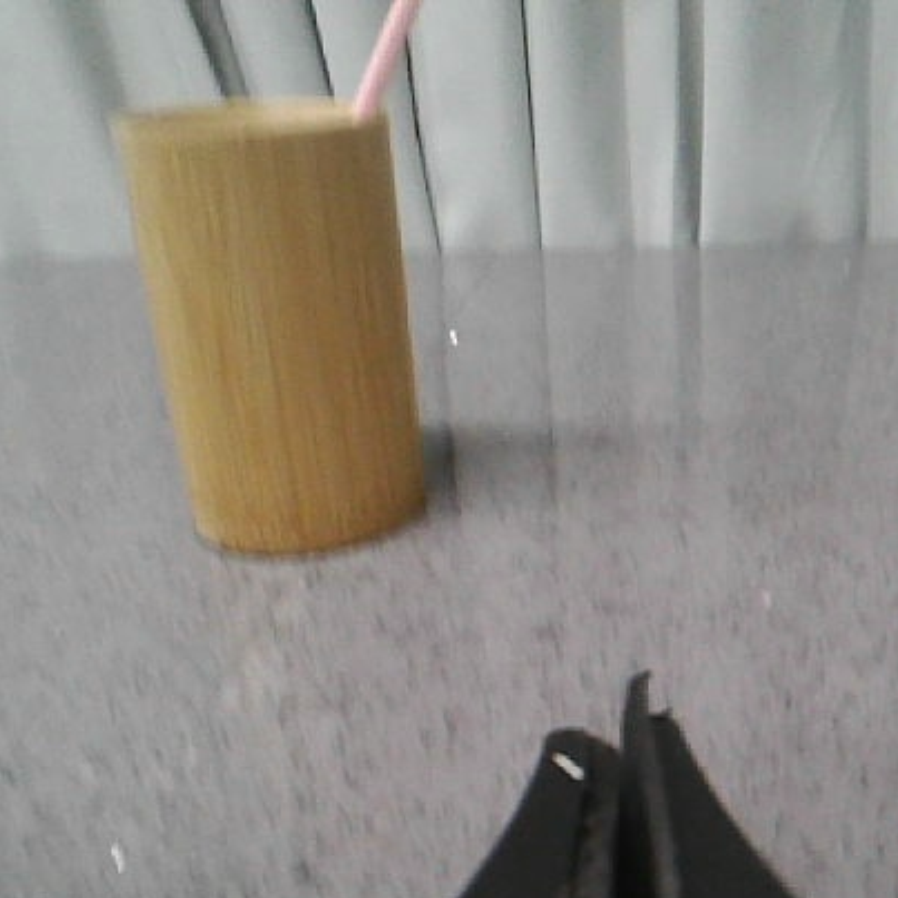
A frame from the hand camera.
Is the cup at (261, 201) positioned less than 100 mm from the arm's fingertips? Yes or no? no
